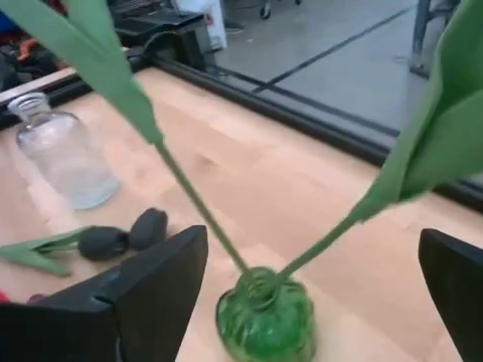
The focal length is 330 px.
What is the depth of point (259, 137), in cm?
44.3
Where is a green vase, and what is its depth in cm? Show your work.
Location: (265, 313)
Endpoints: (216, 314), (313, 314)
Apparent size = 313 - 216 = 97 px
Physical size: about 6.4 cm
Depth = focal length * physical size / apparent size = 330 * 6.4 / 97 = 21.8 cm
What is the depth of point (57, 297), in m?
0.059
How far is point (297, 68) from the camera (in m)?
2.524
